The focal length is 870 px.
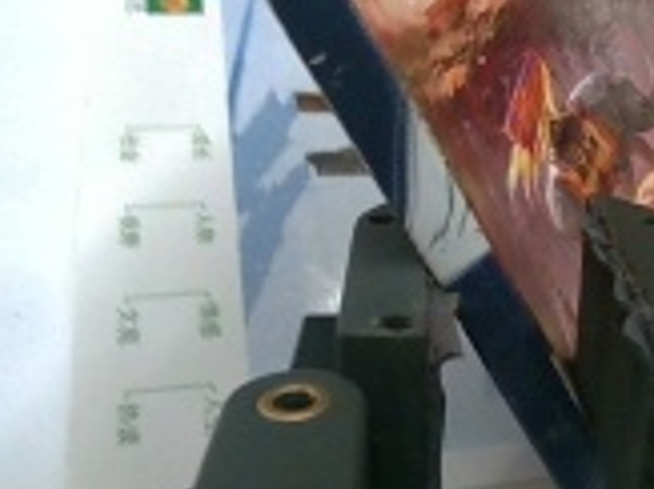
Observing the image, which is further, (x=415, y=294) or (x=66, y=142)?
(x=66, y=142)

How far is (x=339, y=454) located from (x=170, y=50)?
174 millimetres

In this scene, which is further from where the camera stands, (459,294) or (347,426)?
(459,294)

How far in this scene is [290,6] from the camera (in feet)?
0.287

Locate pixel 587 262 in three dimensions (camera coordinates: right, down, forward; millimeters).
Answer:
(30, 2, 98)

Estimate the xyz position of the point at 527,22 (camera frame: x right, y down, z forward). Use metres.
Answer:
(0.028, -0.031, 0.119)

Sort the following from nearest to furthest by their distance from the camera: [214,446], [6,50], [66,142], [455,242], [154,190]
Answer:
[214,446] < [455,242] < [154,190] < [66,142] < [6,50]

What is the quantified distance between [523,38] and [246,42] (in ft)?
0.392

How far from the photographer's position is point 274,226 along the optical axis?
18.8 centimetres

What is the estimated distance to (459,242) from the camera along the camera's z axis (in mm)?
93

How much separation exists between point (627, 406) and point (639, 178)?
0.056m

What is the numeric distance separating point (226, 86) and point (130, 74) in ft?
0.075

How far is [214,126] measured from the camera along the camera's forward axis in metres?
0.207

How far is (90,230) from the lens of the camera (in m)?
0.186

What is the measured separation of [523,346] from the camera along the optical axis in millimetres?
97

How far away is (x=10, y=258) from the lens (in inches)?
8.10

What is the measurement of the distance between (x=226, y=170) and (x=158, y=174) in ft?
0.048

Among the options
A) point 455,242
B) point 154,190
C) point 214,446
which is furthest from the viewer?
point 154,190

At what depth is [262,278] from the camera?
0.179 meters

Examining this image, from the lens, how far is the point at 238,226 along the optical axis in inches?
7.41

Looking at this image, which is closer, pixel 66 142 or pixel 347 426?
pixel 347 426

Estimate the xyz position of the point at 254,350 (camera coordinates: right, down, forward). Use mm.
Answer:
(-13, 20, 169)

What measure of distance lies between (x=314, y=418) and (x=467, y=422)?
0.093m
